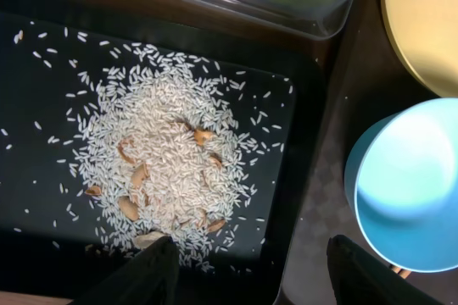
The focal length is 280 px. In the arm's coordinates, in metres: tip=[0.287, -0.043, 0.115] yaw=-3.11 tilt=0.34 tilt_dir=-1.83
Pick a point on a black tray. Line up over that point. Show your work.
Black tray: pixel (26, 268)
Where the gripper would land: (233, 175)
Error right in the picture ~ -0.150 m
Error up in the picture ~ -0.064 m
Picture right, in the arm's axes = (cos(yaw), sin(yaw)) = (cos(-3.11), sin(-3.11)) = (-1.000, -0.032)
Picture up, in the arm's axes = (-sin(yaw), cos(yaw)) = (0.032, -1.000)
Move = error right * picture right + error up * picture up = -0.150 * (-1.000, -0.032) + (-0.064) * (0.032, -1.000) = (0.148, 0.069) m
Target = tip + move = (0.287, -0.043) + (0.148, 0.069) = (0.435, 0.026) m
Length of the move = sqrt(0.148**2 + 0.069**2) = 0.163 m
Already lined up (within 0.02 m)? 0.163 >= 0.02, so no
